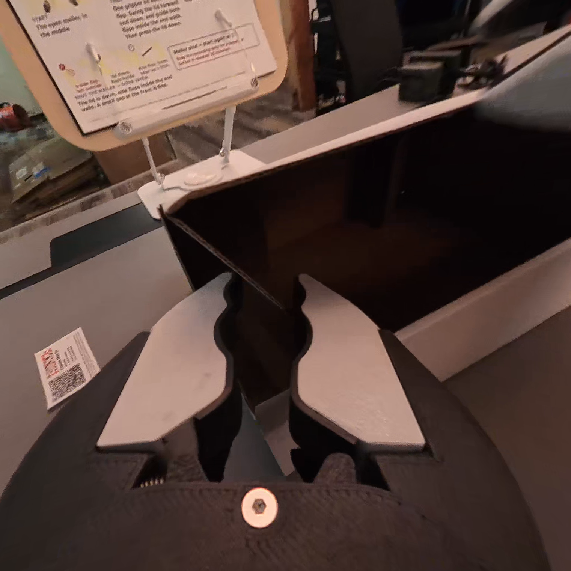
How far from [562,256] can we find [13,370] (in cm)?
47.5

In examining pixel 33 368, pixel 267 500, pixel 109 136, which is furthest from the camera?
pixel 109 136

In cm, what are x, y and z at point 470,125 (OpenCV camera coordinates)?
(10.9, -9.5, 19.2)

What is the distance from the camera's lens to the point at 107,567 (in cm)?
4.0

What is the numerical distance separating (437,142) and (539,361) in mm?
182

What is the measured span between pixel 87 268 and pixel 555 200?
19.63 inches

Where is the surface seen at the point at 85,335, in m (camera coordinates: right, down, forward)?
(-0.225, 0.056, 0.324)

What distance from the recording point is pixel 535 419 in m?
0.21

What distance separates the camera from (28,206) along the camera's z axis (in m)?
2.47

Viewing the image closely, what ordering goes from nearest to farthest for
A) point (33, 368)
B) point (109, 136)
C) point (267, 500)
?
1. point (267, 500)
2. point (33, 368)
3. point (109, 136)

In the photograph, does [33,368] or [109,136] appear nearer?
[33,368]

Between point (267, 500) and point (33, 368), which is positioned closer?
point (267, 500)

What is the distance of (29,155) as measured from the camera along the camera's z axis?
282.8 centimetres

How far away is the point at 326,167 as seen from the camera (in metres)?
0.18

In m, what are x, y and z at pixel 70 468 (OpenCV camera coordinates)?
(-0.042, 0.036, 0.055)

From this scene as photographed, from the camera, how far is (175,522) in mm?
46

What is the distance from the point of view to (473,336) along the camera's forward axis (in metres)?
0.20

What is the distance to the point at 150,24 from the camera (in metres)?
0.38

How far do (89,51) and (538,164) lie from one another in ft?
1.52

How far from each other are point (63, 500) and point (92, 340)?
0.32 meters

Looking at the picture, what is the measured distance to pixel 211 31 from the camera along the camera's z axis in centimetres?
41.2

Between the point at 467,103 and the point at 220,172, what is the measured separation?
502mm
